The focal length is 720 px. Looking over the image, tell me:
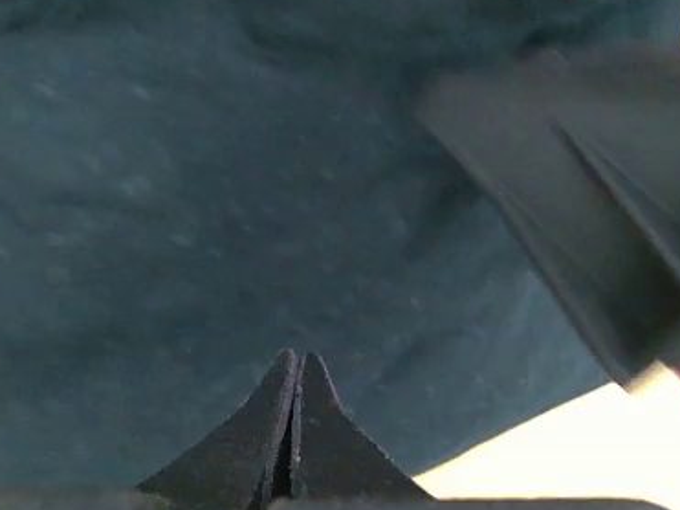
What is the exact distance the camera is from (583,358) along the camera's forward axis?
291 millimetres

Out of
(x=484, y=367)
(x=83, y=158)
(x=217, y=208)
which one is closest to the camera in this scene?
(x=83, y=158)

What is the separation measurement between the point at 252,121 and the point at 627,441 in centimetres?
23.3

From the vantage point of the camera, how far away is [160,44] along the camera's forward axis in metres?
0.185

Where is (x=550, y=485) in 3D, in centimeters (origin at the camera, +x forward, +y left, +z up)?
(30.7, -9.1, -9.9)

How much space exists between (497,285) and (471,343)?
0.077ft

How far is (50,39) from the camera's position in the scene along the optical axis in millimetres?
173

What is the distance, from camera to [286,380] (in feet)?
0.408

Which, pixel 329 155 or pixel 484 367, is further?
pixel 484 367

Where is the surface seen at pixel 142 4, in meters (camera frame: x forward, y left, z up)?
(0.180, 0.049, 0.062)

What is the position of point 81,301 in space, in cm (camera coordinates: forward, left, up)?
(19.2, 7.0, -1.3)

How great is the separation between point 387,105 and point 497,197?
7.0 centimetres

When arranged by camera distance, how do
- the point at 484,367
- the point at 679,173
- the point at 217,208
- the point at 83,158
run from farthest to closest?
the point at 484,367 → the point at 217,208 → the point at 83,158 → the point at 679,173

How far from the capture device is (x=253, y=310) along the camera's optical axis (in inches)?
8.56

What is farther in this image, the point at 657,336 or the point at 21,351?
the point at 21,351

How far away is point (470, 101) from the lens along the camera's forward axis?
0.164m

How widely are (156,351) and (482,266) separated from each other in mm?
116

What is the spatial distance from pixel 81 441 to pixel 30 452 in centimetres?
1.4

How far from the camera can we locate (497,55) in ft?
0.738

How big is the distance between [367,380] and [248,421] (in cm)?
14.4

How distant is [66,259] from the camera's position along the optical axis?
0.616 feet

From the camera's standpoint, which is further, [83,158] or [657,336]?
[83,158]

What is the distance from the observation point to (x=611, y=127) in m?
0.141
